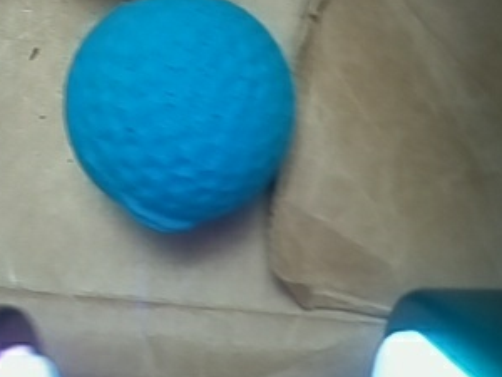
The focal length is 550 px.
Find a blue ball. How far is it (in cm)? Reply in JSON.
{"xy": [179, 82], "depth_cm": 8.3}
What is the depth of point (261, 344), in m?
0.109
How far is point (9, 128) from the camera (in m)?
0.118
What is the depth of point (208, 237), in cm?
11.3
